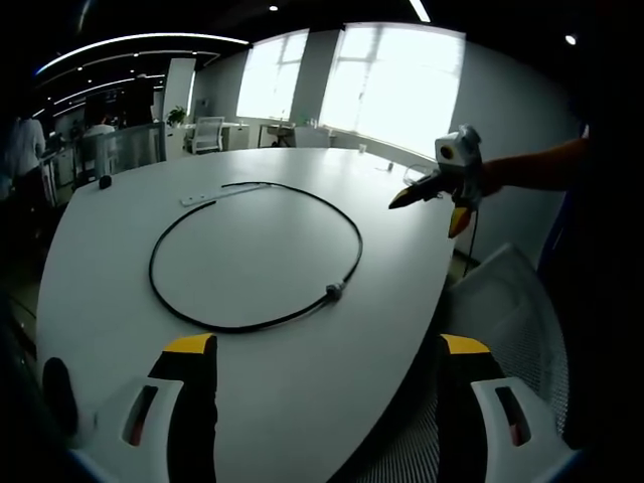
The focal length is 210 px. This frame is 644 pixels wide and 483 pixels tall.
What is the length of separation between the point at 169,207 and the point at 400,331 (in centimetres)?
57.5

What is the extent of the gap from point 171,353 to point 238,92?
556.7 cm

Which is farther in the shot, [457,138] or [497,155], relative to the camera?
[497,155]

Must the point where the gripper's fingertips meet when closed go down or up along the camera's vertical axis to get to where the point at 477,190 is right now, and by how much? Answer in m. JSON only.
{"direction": "up", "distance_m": 0.147}

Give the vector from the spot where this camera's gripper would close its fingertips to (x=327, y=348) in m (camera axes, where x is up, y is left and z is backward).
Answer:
(-0.070, 0.001, -0.125)

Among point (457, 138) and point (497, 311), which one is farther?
point (457, 138)

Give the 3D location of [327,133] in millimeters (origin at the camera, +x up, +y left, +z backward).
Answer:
(1063, -17, -1852)

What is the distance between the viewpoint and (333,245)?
44.3 centimetres

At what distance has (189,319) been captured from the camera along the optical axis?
0.717ft

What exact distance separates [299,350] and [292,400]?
6.6cm

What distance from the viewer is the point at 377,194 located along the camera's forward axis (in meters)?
0.821

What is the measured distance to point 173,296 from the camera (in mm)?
241

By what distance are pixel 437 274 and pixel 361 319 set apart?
0.245 m

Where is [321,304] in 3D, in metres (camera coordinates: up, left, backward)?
(-0.087, 0.006, -0.300)

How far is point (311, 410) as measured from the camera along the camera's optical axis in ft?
0.556

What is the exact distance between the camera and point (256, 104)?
11.778 feet

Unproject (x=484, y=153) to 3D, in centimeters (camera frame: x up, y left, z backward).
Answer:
(98.7, -172.5, -168.7)

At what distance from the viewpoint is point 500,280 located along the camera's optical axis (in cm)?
25.8

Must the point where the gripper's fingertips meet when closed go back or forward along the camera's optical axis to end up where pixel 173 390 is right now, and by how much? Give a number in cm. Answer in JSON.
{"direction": "back", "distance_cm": 6.6}

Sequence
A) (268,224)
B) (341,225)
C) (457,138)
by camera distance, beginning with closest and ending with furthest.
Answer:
1. (457,138)
2. (268,224)
3. (341,225)

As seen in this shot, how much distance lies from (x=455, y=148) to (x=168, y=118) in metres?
4.285

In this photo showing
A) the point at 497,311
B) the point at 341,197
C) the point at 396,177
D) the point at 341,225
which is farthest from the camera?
the point at 396,177

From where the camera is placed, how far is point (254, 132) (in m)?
3.815

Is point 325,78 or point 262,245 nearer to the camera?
point 262,245

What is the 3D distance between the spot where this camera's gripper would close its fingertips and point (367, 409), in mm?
142

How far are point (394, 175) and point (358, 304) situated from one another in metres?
1.206

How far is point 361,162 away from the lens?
143.2 cm
